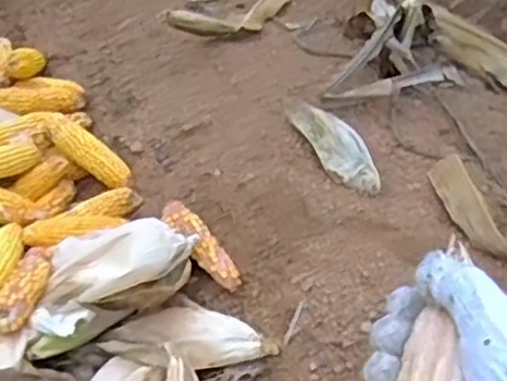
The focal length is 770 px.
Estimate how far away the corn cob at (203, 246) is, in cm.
97.9
